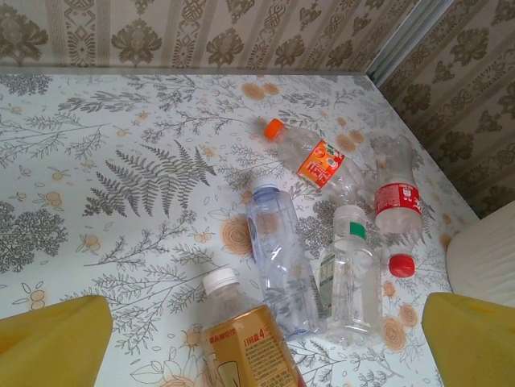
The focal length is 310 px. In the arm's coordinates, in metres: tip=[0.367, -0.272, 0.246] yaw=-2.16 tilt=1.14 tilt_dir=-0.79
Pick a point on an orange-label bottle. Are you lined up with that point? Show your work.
Orange-label bottle: at (245, 342)
Going straight down, the gripper lands at: (160, 385)
Offset right in the image ≈ 0.052 m
Offset up in the image ≈ 0.025 m
Image right, in the arm's axes = (cos(yaw), sin(yaw)) = (cos(-2.16), sin(-2.16)) = (-0.556, -0.831)
Image up, in the arm's axes = (-sin(yaw), cos(yaw)) = (0.831, -0.556)
Move = offset right × image right + offset up × image up = 0.052 × (-0.556, -0.831) + 0.025 × (0.831, -0.556) = (-0.008, -0.057) m
Goal = tip + move = (0.367, -0.272) + (-0.008, -0.057) = (0.359, -0.329) m
Length of the move = √((-0.008)² + (-0.057)²) = 0.058 m
Lined up (within 0.02 m)? 0.058 ≥ 0.02, so no
